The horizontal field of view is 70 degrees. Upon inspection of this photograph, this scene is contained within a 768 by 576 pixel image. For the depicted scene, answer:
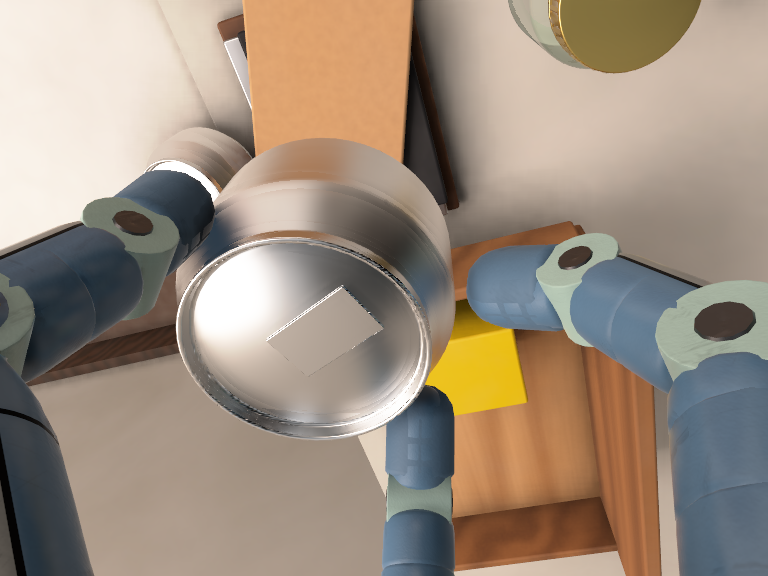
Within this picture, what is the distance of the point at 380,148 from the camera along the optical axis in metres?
0.326

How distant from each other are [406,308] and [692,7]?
19.1 centimetres

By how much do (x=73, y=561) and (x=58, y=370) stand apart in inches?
65.29

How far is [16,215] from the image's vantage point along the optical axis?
407 mm

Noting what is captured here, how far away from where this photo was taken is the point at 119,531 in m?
0.971

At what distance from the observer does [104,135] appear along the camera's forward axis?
14.61 inches

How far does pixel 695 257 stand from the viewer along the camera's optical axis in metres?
0.395

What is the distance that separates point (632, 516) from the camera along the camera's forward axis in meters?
0.333

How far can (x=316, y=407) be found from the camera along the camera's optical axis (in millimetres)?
137

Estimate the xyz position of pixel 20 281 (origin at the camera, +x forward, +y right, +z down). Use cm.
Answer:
(7.4, -4.9, -0.1)

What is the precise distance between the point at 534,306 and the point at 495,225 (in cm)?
28.5

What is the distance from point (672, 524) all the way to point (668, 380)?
59.2 cm

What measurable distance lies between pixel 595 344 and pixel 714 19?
308 millimetres

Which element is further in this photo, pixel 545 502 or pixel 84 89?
pixel 545 502

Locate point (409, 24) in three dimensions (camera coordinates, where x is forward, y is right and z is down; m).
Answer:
(0.289, 0.013, -0.139)

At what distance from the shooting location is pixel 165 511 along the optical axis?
97.9 centimetres

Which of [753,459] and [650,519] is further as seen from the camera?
[650,519]

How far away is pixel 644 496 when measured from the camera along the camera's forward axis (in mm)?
294

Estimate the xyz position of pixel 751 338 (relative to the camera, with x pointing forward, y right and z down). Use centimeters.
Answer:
(7.0, 4.7, 0.6)

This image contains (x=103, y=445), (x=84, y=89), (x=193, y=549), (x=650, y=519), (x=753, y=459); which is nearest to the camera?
(x=753, y=459)

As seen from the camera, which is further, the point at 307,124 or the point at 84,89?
the point at 84,89

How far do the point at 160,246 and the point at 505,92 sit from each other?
29.0cm

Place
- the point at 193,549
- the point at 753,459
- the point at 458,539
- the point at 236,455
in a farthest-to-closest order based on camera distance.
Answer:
the point at 236,455 > the point at 193,549 > the point at 458,539 > the point at 753,459
